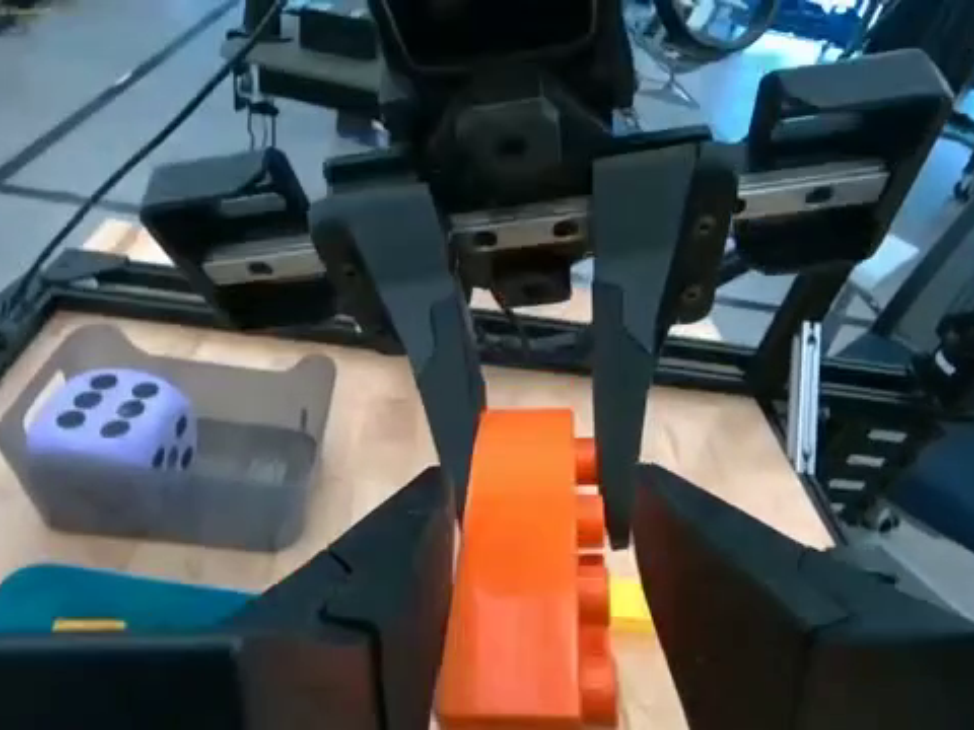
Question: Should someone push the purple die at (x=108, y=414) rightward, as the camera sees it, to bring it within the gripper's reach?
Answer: yes

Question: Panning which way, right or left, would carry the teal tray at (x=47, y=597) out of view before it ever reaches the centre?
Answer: right

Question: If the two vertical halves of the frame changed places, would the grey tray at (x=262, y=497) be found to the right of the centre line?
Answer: yes

